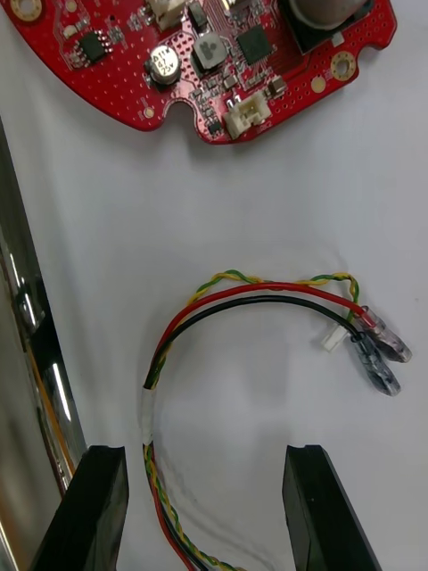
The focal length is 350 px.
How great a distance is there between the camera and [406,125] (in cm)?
8.9

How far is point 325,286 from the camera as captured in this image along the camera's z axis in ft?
0.34

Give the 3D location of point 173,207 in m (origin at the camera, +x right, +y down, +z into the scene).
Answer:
(-0.009, -0.022, 0.098)

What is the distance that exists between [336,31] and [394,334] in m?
0.08

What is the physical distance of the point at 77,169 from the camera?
96mm

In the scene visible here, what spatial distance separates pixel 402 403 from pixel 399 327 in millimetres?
28

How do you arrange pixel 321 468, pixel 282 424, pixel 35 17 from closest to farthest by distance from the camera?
1. pixel 35 17
2. pixel 321 468
3. pixel 282 424

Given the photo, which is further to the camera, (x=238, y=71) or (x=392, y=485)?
(x=392, y=485)

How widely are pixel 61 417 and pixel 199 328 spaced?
57mm

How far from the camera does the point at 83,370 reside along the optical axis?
0.12 m

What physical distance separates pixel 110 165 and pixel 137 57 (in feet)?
0.09

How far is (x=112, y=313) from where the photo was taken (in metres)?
0.11

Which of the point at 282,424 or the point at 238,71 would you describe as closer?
the point at 238,71

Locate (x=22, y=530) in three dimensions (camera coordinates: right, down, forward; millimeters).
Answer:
(-57, 76, 108)

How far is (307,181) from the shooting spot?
9.4 cm

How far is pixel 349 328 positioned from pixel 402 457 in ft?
0.19

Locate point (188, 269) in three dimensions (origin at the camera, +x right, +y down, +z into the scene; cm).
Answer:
(-0.5, -0.5, 10.3)

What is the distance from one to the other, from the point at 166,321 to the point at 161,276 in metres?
0.01

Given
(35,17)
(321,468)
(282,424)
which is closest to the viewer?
(35,17)

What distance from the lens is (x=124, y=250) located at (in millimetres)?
102

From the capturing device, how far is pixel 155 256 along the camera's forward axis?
103mm

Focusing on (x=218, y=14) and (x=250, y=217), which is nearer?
(x=218, y=14)

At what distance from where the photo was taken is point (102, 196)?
98mm
